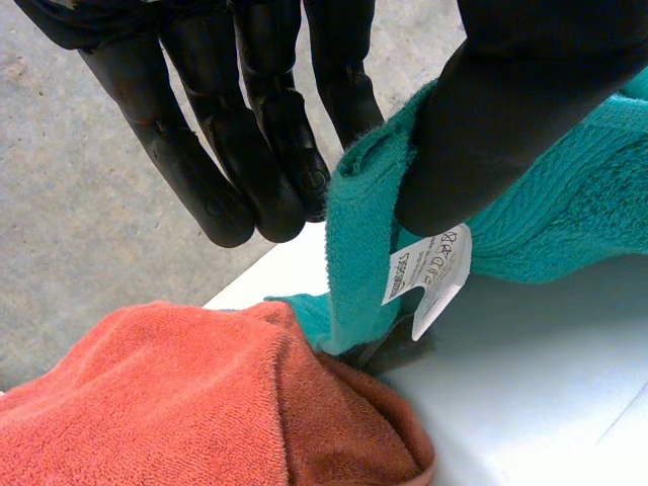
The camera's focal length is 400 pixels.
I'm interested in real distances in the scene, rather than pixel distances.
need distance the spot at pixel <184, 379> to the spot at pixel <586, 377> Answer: 0.260 m
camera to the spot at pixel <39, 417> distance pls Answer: 0.236 m
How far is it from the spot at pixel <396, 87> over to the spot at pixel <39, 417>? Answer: 0.695 m
